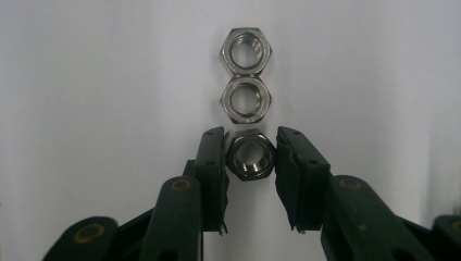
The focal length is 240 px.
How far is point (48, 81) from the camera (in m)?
0.113
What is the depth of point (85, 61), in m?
0.112
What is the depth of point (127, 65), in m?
0.114
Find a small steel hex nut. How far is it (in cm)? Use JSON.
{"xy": [248, 36], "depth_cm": 10.5}
